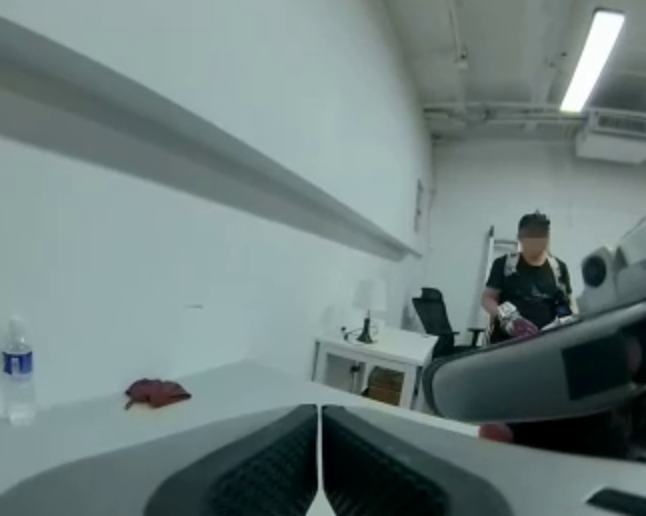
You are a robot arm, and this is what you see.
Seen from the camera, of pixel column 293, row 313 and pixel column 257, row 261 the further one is pixel column 293, row 313.
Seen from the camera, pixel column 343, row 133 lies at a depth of 1.3 m.
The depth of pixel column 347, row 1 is 1.2 m.
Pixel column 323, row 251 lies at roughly 1.6 m from the camera.
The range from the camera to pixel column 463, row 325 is 3.5 m.
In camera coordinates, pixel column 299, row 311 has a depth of 1.4 m.
